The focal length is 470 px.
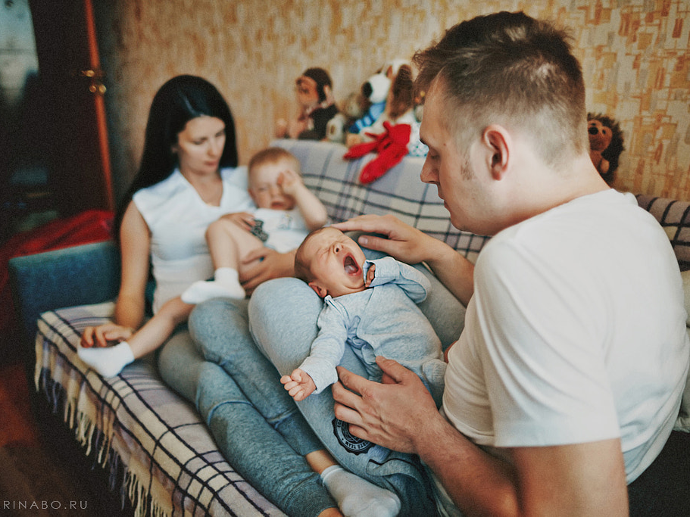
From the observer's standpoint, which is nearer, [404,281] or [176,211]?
[404,281]

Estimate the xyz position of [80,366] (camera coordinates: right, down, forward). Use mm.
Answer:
(-828, 340, 1479)

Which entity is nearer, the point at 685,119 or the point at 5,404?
the point at 685,119

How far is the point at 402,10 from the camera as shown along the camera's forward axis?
6.04ft

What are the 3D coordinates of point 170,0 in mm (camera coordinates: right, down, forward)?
(-1111, -1650, 2998)

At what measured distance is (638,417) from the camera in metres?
0.66

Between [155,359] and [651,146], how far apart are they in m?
1.64

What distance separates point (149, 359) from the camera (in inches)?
60.3

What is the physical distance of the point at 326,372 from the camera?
883 millimetres

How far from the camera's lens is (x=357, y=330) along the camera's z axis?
103 centimetres

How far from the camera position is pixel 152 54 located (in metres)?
3.25

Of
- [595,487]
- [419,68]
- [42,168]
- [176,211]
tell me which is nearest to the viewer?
[595,487]

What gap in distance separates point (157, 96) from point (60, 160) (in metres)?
2.14

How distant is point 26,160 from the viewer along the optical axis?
3.14m

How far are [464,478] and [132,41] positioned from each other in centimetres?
366

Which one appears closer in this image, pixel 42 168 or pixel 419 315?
pixel 419 315

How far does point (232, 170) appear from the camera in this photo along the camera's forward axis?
1973 millimetres

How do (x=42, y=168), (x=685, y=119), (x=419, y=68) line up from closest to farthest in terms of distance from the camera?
(x=419, y=68) < (x=685, y=119) < (x=42, y=168)

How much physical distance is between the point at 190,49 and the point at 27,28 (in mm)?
1026

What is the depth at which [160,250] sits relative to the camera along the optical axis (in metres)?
1.74

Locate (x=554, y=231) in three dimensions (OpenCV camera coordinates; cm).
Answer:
(27, -3, 59)

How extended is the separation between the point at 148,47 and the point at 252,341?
9.37 feet

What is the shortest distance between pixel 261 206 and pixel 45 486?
3.90 ft
